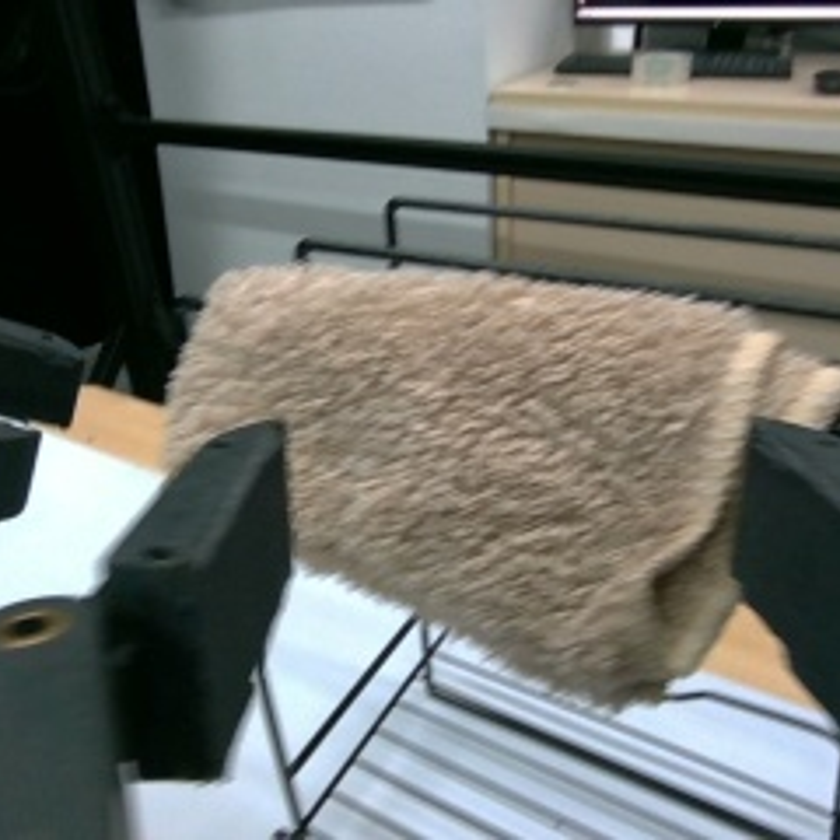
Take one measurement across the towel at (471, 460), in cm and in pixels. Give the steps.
Physical size ≈ 6.9 cm
Opposite edges: (399, 604), (560, 286)
Apparent size = √((560 - 399)² + (604 - 286)²) = 356 px
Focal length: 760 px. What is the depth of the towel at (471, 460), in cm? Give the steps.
Distance = focal length × physical size / apparent size = 760 × 6.9 / 356 = 14.7 cm
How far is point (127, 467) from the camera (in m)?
0.60
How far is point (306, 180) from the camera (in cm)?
164.7
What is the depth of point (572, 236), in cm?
146.6
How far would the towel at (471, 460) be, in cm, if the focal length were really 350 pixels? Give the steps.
Distance = focal length × physical size / apparent size = 350 × 6.9 / 356 = 6.8 cm
